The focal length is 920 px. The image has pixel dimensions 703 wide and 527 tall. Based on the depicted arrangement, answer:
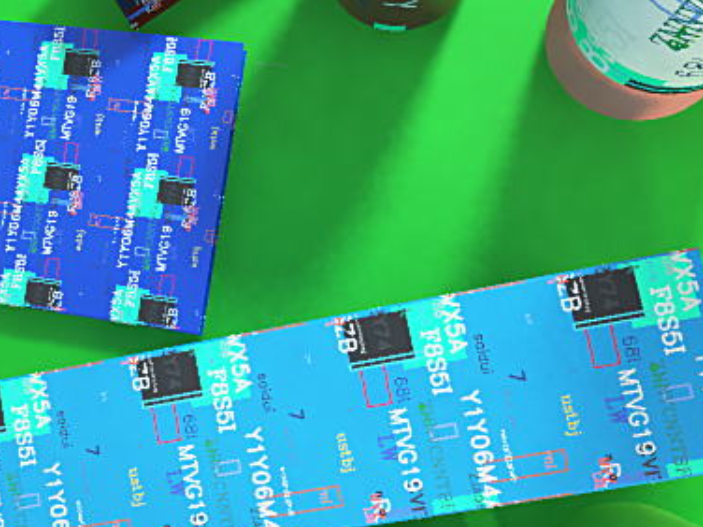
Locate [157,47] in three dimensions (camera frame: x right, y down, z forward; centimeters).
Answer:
(-8.9, -10.0, 41.8)

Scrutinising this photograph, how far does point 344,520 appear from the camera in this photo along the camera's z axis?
0.27m

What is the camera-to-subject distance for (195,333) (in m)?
0.41

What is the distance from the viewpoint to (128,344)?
415mm

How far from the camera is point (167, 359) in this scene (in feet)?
0.89

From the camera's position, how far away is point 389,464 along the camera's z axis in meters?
0.27

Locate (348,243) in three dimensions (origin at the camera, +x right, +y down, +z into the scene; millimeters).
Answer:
(-2, -9, 421)

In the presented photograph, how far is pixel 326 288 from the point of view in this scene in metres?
0.42

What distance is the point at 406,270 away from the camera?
420 millimetres

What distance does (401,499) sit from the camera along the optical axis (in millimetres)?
269

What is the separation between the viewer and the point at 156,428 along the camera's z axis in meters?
0.27
